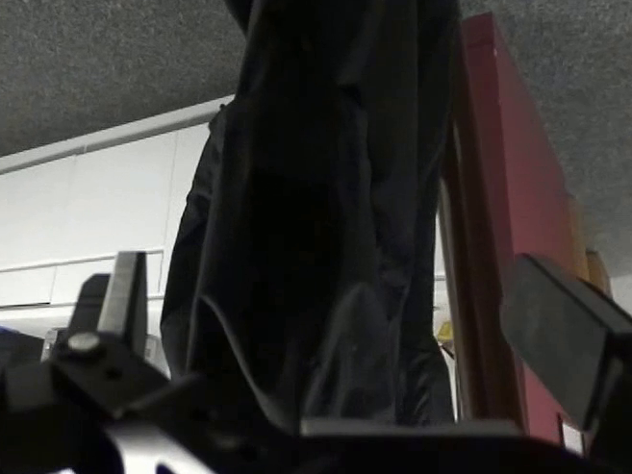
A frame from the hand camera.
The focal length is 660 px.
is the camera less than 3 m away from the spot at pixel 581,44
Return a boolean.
true

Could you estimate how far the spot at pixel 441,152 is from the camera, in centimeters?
about 43.8 cm

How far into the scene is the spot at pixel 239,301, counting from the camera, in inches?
about 10.6 in

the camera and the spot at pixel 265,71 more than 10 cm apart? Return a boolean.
true

